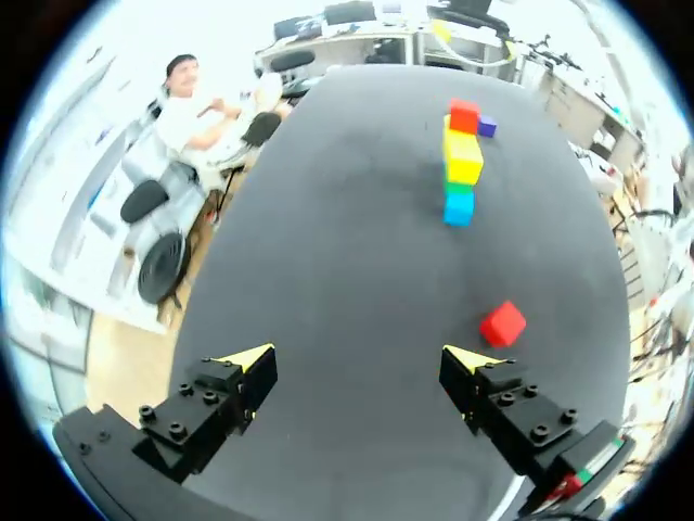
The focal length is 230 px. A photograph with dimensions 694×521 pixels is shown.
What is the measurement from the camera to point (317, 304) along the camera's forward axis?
0.770 ft

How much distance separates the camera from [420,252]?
0.24m

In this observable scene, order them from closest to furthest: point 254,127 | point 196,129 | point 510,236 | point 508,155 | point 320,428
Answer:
point 320,428 < point 510,236 < point 508,155 < point 254,127 < point 196,129

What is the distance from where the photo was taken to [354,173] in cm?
30.9

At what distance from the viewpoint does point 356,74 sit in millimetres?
518

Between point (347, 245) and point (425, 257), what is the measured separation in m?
0.09

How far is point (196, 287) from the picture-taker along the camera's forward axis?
0.26 meters

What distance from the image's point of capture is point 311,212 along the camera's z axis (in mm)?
288

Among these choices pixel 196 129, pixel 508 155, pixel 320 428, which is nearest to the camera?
pixel 320 428

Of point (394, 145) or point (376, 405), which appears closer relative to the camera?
point (376, 405)

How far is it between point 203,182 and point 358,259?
128.7 centimetres

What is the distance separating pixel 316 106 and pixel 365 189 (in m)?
0.32

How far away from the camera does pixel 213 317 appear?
241 millimetres

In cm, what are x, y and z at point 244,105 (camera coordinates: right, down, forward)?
(-65.4, -92.5, 96.3)

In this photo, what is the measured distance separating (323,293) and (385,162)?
211 millimetres

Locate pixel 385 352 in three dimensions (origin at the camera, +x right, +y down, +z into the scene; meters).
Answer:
(0.027, 0.083, 0.206)

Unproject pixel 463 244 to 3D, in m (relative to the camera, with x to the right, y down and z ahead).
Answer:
(0.122, -0.024, 0.243)

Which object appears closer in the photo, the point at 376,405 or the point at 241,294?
the point at 376,405

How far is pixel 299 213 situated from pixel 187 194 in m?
1.67

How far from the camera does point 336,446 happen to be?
0.554 feet

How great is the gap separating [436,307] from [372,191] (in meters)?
0.17

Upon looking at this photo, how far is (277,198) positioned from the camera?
1.010 feet

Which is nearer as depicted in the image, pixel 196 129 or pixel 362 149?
pixel 362 149
